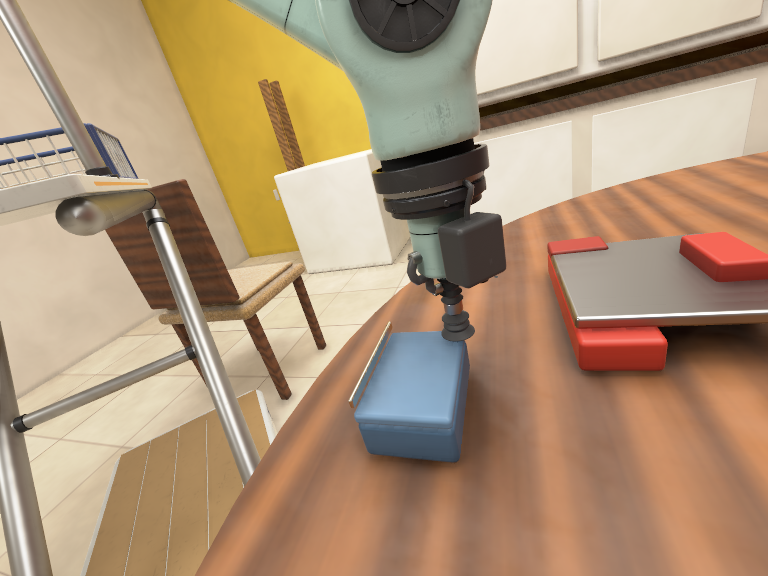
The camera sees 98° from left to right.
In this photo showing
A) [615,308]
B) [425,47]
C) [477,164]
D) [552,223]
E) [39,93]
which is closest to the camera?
[425,47]

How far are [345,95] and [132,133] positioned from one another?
185.3cm

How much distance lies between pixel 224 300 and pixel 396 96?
123.2 cm

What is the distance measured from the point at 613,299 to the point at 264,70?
142.77 inches

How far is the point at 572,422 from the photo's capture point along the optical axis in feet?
0.671

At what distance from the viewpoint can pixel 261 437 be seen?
110.0 cm

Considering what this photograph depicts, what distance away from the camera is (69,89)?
248.2cm

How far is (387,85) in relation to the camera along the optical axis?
0.157 meters

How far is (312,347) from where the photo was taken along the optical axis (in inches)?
71.62

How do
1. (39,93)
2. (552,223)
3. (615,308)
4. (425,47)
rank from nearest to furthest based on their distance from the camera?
(425,47), (615,308), (552,223), (39,93)

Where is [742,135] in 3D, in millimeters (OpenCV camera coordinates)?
(1629, -693, 1530)

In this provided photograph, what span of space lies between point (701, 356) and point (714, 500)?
11.0cm

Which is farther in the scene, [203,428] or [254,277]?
[254,277]

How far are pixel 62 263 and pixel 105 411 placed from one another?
4.293 ft

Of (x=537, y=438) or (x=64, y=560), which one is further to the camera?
(x=64, y=560)

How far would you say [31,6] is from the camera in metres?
2.315

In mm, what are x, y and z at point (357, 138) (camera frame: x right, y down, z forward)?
(-242, -1363, 3070)

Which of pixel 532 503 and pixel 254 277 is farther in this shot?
pixel 254 277

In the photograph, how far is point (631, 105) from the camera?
1593mm

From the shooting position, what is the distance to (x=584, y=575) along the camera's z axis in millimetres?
139

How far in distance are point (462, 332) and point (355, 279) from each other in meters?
2.357

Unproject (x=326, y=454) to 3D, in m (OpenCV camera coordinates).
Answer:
(-0.039, 0.112, 0.226)

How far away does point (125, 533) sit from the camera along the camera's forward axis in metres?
0.898
